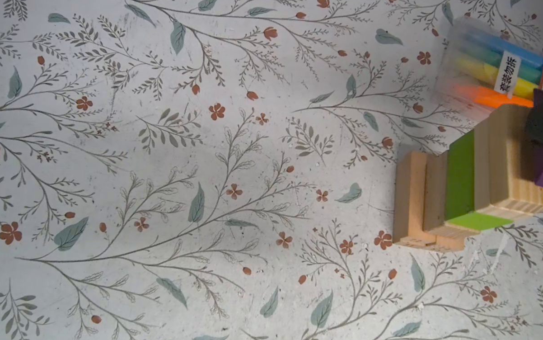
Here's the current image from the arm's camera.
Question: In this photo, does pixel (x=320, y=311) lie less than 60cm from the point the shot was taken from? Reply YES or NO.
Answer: YES

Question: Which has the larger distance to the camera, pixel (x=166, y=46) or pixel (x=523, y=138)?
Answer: pixel (x=166, y=46)

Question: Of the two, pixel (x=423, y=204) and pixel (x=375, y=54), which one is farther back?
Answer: pixel (x=375, y=54)

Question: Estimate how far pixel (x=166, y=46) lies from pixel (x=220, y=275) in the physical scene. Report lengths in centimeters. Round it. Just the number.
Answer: 23

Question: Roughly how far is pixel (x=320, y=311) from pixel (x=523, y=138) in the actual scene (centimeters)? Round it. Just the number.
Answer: 18

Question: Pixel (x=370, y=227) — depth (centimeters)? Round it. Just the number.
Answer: 29

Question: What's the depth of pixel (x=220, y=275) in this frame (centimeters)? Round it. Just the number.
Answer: 26

